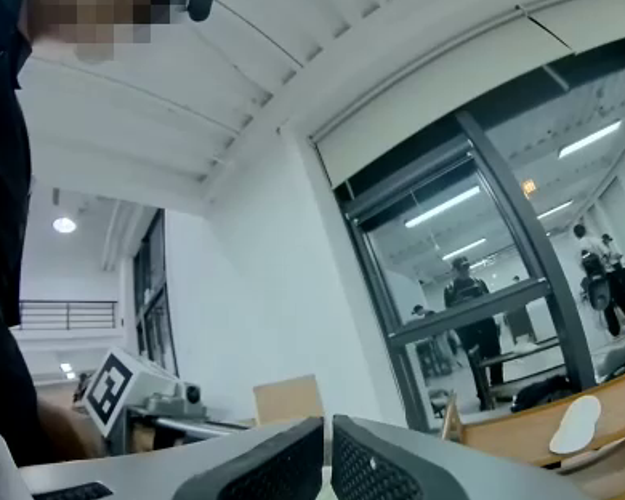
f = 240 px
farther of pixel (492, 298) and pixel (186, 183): pixel (186, 183)
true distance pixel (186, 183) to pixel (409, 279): 7 ft
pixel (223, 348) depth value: 6 ft
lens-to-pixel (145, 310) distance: 14 ft
